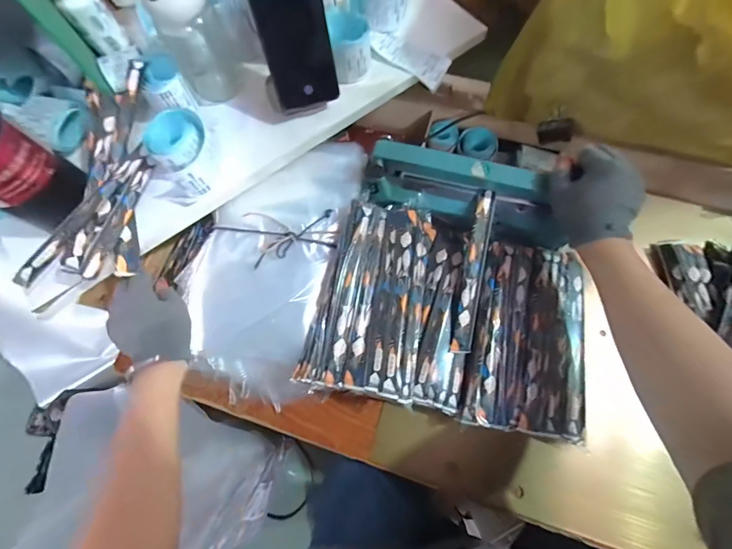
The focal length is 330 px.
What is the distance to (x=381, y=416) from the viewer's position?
442 millimetres

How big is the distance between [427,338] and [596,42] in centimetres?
40.3

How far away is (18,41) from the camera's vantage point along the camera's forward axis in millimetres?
429

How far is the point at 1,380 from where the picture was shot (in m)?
1.237

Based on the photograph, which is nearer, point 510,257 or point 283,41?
point 283,41

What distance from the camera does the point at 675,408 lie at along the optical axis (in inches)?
11.19

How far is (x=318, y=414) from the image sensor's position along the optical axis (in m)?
0.445

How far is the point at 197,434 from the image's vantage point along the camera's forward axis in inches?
24.01

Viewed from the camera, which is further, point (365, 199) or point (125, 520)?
point (365, 199)

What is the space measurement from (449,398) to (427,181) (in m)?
0.284

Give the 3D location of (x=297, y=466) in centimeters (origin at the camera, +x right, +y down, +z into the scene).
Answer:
(-17.8, 50.1, 87.2)

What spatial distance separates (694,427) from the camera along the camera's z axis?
27.4 centimetres

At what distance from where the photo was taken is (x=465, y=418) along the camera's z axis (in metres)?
0.402

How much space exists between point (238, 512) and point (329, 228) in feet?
1.999

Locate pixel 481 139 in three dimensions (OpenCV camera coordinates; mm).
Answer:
(170, -199, 494)

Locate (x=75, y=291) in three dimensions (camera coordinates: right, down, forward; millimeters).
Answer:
(-343, 20, 394)

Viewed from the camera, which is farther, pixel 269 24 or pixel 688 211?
pixel 688 211

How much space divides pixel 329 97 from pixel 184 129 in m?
0.179

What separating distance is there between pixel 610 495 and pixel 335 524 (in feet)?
1.144

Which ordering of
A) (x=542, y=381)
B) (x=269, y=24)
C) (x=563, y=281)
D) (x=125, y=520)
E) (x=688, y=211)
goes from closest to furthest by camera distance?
(x=125, y=520) → (x=269, y=24) → (x=542, y=381) → (x=563, y=281) → (x=688, y=211)

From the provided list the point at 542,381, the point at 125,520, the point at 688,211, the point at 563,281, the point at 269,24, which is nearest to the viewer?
the point at 125,520

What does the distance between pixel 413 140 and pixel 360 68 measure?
16.1cm

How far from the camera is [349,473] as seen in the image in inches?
17.65
